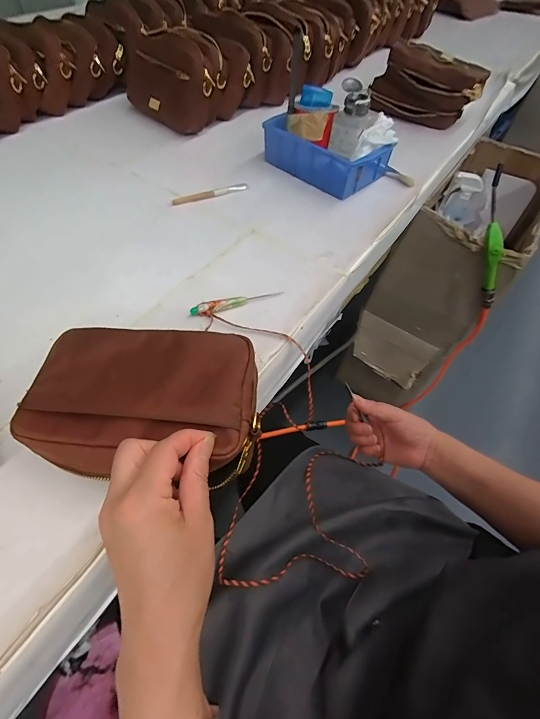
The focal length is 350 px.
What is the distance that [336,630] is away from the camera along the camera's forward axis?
38.6cm

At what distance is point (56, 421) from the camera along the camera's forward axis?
0.894 feet

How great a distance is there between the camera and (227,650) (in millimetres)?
370

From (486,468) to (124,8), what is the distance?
1135 millimetres

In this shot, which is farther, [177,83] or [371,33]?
[371,33]

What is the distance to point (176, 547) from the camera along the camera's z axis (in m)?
0.203

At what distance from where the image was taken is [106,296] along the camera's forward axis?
0.448 meters

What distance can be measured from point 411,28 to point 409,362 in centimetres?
113.8

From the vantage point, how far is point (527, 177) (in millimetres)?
897

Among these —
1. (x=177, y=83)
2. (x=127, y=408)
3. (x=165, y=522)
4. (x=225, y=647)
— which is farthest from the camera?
(x=177, y=83)

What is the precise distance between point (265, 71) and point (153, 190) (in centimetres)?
41.6

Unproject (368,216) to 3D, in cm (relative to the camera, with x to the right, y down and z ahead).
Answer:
(16.5, -24.2, 58.7)

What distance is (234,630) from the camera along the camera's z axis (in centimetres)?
37.5

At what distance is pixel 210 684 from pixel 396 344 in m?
0.818

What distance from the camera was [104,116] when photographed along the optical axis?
28.16 inches

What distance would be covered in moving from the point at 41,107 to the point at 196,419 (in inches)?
31.06

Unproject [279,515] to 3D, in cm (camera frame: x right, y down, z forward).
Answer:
(1.4, 21.6, 48.1)

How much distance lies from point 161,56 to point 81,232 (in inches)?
16.17

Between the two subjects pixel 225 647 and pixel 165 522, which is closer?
pixel 165 522

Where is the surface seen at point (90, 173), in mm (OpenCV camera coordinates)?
(-321, -333, 621)

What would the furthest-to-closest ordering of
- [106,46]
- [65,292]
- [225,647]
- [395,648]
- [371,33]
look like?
[371,33], [106,46], [65,292], [225,647], [395,648]

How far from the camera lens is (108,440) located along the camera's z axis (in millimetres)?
268

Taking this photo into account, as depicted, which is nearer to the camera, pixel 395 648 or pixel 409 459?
pixel 395 648
